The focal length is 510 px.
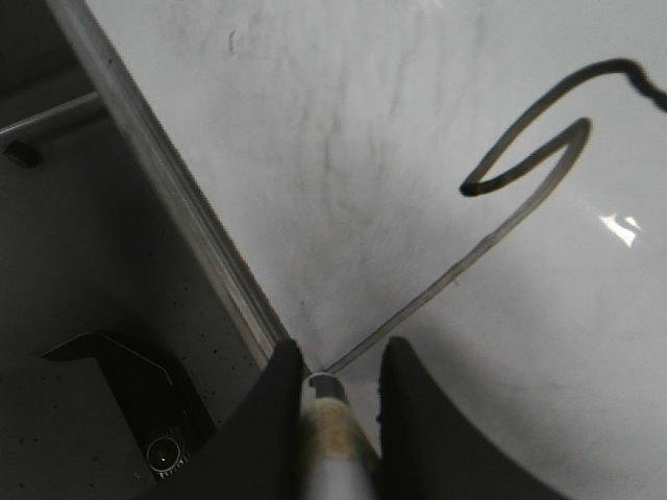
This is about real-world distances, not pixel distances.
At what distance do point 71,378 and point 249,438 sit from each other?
87.4cm

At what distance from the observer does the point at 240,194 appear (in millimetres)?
205

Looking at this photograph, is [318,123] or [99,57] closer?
[318,123]

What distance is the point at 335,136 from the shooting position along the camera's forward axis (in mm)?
178

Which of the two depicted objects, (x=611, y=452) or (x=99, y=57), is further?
(x=99, y=57)

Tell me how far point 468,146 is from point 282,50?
0.079 m

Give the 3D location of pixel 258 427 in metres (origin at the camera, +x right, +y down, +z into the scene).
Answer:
(-0.012, 0.029, 0.078)

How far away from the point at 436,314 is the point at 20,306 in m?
1.041

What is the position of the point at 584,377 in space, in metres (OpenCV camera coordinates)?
(0.067, 0.038, 0.140)

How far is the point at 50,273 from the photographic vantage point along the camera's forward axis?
3.255 ft

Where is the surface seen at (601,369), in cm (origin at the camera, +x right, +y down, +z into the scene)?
(7.1, 3.5, 13.8)

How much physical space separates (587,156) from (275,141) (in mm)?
107

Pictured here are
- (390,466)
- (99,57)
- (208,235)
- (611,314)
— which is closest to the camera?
(390,466)

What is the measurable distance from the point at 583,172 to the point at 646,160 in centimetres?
1.4

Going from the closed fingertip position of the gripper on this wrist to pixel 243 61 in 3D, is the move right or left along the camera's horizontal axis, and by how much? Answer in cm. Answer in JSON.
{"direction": "left", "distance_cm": 3.7}

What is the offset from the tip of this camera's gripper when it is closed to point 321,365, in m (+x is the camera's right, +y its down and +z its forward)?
(-0.007, 0.015, 0.073)

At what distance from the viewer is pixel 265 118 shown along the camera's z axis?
0.194 meters

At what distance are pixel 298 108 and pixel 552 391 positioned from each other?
0.124 metres

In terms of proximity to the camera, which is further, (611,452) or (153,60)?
(153,60)

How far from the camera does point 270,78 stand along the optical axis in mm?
191

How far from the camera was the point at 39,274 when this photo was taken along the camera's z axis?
99.3 cm

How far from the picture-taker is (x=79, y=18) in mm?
249

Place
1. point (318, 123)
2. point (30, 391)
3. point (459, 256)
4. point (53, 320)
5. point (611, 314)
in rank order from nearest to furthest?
point (611, 314), point (459, 256), point (318, 123), point (30, 391), point (53, 320)

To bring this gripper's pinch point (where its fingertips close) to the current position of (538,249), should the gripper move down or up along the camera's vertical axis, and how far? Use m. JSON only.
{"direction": "up", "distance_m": 0.029}

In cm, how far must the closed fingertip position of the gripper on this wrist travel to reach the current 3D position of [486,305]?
5.8

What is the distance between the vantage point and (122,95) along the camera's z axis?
0.235m

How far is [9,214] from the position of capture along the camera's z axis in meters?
1.010
